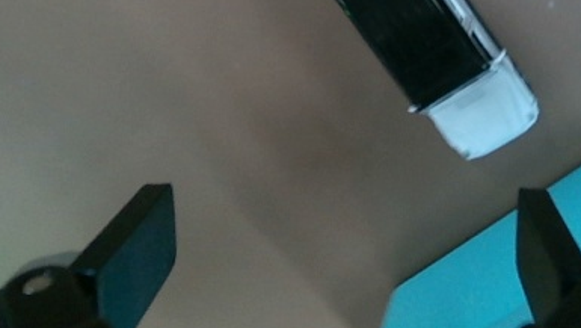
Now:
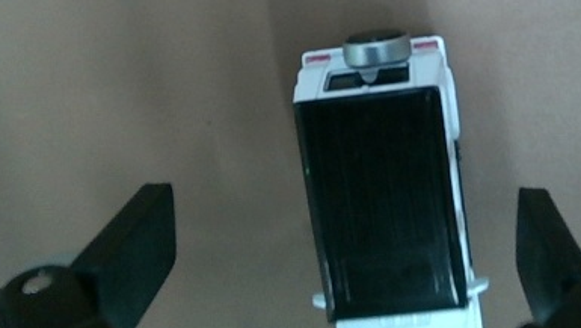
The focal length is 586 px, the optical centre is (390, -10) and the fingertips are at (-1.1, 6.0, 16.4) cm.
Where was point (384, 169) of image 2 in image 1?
[401, 8]
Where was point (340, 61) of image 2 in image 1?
out of view
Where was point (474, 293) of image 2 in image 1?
[499, 61]
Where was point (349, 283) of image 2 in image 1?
[416, 83]
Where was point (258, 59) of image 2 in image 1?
out of view
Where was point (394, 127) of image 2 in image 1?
out of view
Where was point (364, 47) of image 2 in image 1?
out of view
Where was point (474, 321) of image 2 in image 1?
[510, 78]
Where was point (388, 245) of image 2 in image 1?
[425, 50]
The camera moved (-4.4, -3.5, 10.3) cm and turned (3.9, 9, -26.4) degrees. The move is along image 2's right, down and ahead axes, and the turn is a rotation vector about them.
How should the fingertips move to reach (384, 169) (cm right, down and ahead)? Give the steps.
Match in image 1: (401, 8)
Lens distortion: small
Without the rotation = (401, 8) rotated by (-3.9, -9, 26.4) degrees = (293, 29)
Disparity in y = 29 - 169 = -140 px
Pixels from centre = 29 - (-10) = 39 px
Depth = (focal length * move down - pixels from centre * move ahead) / disparity = (586 * (-3.5) - 39 * 10.3) / (-140) = (-2051 - 401.7) / (-140) = -2452.7 / (-140) = 17.5 cm
Right of the camera = (x - centre x) * depth / focal length = (384 - 390) * 17.5 / 586 = -0.2 cm
Down from the camera = (y - centre y) * depth / focal length = (169 - (-10)) * 17.5 / 586 = 5.3 cm
Offset = (right, down, depth) - fingertips = (-0.2, 5.3, 17.5) - (-1.1, 6.0, 16.4) = (0.9, -0.7, 1.1) cm
Between the fingers? maybe
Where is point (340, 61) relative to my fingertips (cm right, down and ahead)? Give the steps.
Match in image 1: out of view, so can't triangulate
Depth by eye: about 19.3 cm
Right of the camera = (x - centre x) * depth / focal length = (340 - 390) * 19.3 / 586 = -1.6 cm
Down from the camera = (y - centre y) * depth / focal length = (61 - (-10)) * 19.3 / 586 = 2.3 cm
Offset = (right, down, depth) - fingertips = (-1.6, 2.3, 19.3) - (-1.1, 6.0, 16.4) = (-0.5, -3.7, 2.9) cm
Between the fingers? no
